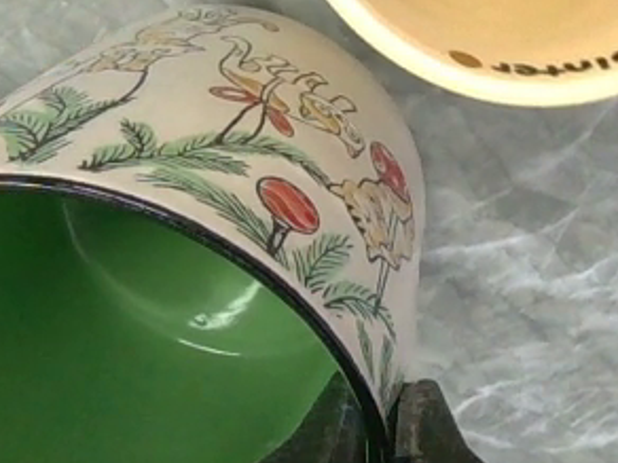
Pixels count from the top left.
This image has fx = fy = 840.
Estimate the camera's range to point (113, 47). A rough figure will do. It's 17 centimeters away.
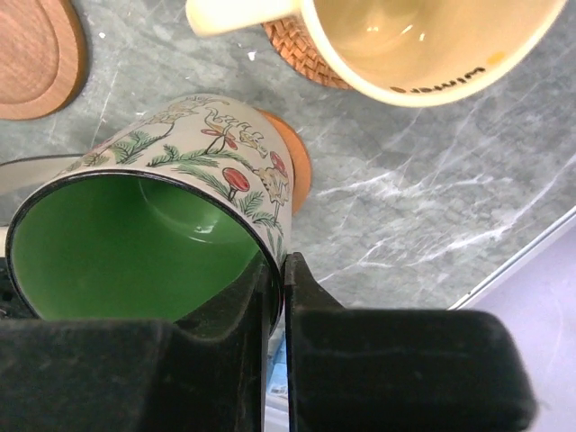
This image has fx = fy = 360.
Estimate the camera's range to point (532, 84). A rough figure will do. It's 22 centimeters away.
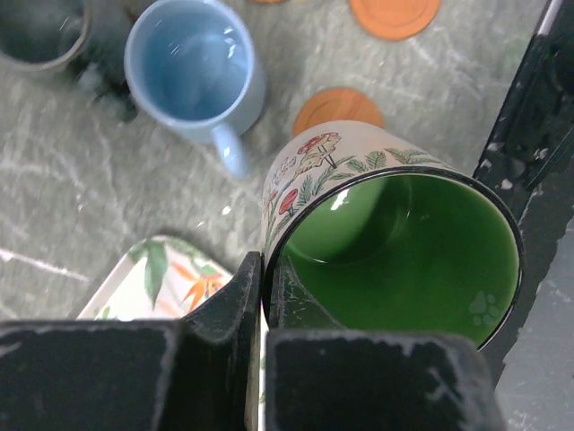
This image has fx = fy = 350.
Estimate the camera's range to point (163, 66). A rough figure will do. It's 30 centimeters away.
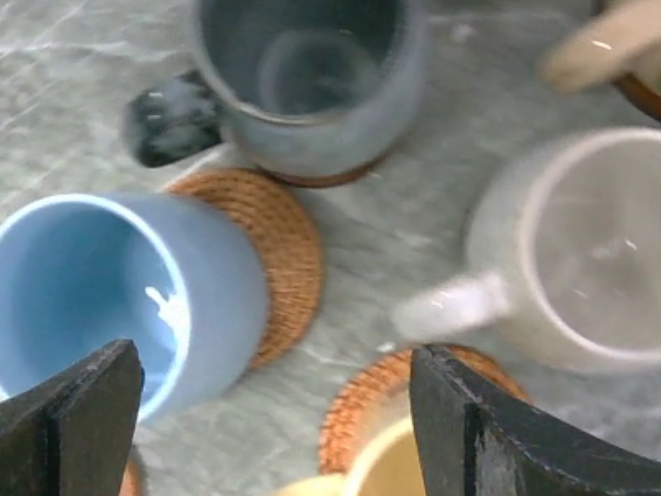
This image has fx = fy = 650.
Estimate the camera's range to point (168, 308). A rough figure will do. It's 31 centimeters away.
